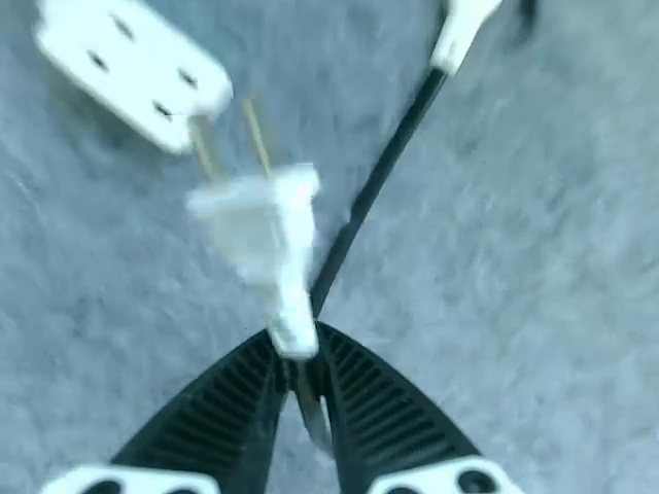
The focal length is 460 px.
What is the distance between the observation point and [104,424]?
16.7 centimetres

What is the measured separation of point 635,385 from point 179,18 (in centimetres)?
20.5

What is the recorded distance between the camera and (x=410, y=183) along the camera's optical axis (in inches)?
6.28

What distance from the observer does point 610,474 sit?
0.179m

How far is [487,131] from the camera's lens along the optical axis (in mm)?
158

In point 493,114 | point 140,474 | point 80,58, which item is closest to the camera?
point 140,474

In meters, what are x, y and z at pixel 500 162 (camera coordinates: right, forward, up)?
(0.055, 0.160, 0.029)

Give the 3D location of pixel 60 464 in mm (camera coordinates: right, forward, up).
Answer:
(-102, 168, -79)

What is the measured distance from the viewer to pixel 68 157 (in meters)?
0.153

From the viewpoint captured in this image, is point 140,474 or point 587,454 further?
point 587,454

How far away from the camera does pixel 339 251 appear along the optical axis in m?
0.161

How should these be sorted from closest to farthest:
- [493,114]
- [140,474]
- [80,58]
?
[140,474], [80,58], [493,114]

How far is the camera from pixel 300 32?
0.152 m

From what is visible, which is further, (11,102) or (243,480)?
(11,102)

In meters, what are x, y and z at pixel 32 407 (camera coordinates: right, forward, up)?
(-0.109, 0.164, -0.057)

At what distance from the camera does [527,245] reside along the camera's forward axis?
6.42 inches

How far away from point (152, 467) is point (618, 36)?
0.184m

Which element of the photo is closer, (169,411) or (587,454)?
(169,411)

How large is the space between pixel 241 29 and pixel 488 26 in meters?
0.081

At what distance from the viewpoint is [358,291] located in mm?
164

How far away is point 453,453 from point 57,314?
14.1 cm

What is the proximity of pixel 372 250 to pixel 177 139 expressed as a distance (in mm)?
72
